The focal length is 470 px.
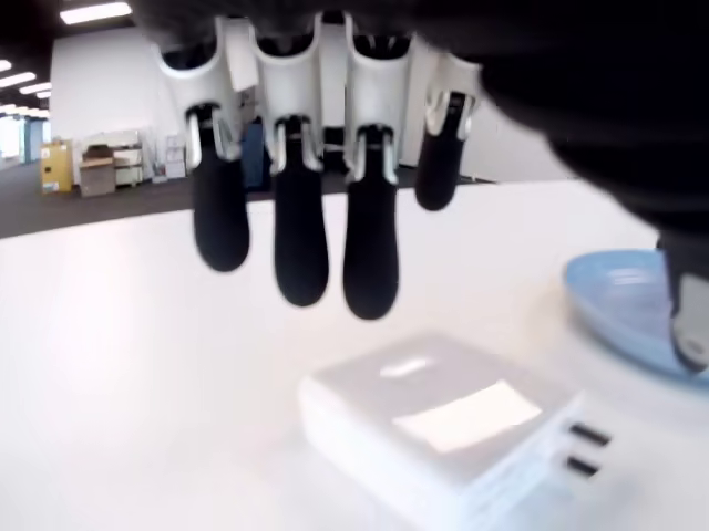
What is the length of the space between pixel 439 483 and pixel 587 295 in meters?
0.188

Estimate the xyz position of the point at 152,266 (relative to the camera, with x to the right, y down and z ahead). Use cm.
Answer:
(-15.4, 0.1, 32.8)

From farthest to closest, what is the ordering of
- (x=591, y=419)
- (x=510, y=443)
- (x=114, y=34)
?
(x=114, y=34) → (x=591, y=419) → (x=510, y=443)

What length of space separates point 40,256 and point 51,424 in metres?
0.293

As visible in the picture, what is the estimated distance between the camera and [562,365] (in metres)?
0.182

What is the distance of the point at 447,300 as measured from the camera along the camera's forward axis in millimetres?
260

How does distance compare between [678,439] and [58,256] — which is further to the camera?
[58,256]

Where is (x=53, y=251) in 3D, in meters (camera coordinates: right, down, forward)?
(-0.291, -0.013, 0.369)

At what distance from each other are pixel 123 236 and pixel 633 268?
0.444m

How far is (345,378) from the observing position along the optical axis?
12.8 cm

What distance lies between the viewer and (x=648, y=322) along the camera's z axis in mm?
206

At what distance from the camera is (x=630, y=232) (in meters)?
0.424

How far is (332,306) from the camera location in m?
0.255

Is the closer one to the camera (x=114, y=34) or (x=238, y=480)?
(x=238, y=480)

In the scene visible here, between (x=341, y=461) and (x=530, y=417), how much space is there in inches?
2.22

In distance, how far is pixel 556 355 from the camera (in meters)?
0.191

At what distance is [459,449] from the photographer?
9.8 centimetres

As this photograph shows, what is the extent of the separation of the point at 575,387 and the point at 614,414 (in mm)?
24

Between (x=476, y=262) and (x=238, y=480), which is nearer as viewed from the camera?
(x=238, y=480)

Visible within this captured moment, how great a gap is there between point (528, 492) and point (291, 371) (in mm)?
111

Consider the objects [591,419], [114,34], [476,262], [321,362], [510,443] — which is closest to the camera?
[510,443]

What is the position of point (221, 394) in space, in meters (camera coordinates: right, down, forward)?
(-0.052, 0.051, 0.170)

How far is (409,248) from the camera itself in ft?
1.202
